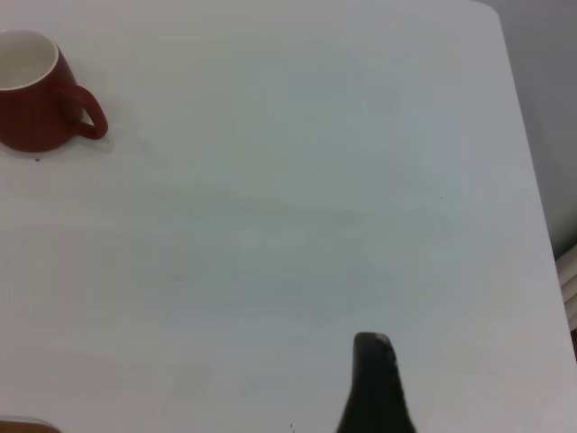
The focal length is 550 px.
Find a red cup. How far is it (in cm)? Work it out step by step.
Position in the image: (37, 107)
Endpoints: (54, 41), (54, 149)
Apparent span = 149 - 41 = 108 px
Physical span ~ 10.5 cm
Depth = focal length * physical span / apparent span = 550 * 10.5 / 108 = 53.5 cm
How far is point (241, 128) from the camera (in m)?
0.590
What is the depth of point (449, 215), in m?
0.559
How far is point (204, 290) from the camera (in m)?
0.497
